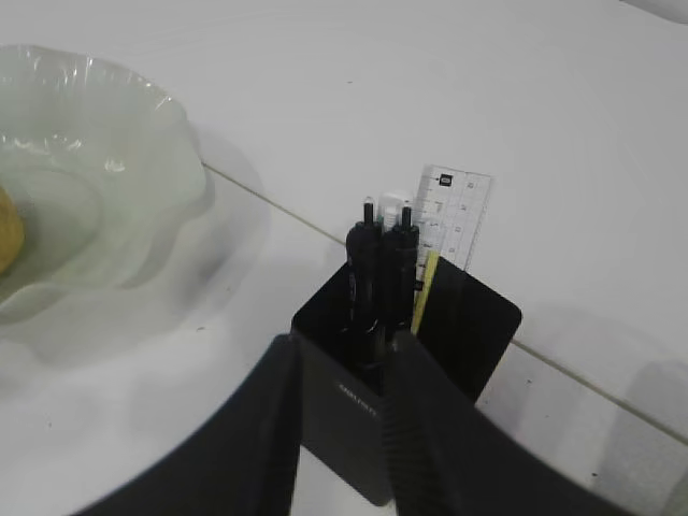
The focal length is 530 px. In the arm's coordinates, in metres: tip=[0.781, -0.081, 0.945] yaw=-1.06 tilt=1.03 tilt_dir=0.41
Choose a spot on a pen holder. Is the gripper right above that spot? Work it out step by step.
Pen holder: pixel (342, 414)
Spot straight below the gripper: (280, 486)
Error right in the image: about 0.020 m
Error up in the image: about 0.017 m
Image right, in the arm's axes = (cos(yaw), sin(yaw)) = (cos(-1.06), sin(-1.06)) = (0.489, -0.872)
Image up, in the arm's axes = (-sin(yaw), cos(yaw)) = (0.872, 0.489)
Move = error right * image right + error up * image up = 0.020 * (0.489, -0.872) + 0.017 * (0.872, 0.489) = (0.025, -0.009) m
Goal = tip + move = (0.781, -0.081) + (0.025, -0.009) = (0.806, -0.090) m
Distance to move = sqrt(0.025^2 + (-0.009)^2) = 0.027 m
Lined up (within 0.02 m)? 0.027 >= 0.02, so no
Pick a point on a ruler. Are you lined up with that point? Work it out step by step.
Ruler: pixel (452, 215)
Spot straight below the gripper: (280, 486)
Error right in the image: about 0.061 m
Error up in the image: about 0.088 m
Image right, in the arm's axes = (cos(yaw), sin(yaw)) = (cos(-1.06), sin(-1.06)) = (0.489, -0.872)
Image up, in the arm's axes = (-sin(yaw), cos(yaw)) = (0.872, 0.489)
Move = error right * image right + error up * image up = 0.061 * (0.489, -0.872) + 0.088 * (0.872, 0.489) = (0.107, -0.010) m
Goal = tip + move = (0.781, -0.081) + (0.107, -0.010) = (0.888, -0.091) m
Distance to move = sqrt(0.107^2 + (-0.010)^2) = 0.107 m
Lined up (within 0.02 m)? 0.107 >= 0.02, so no
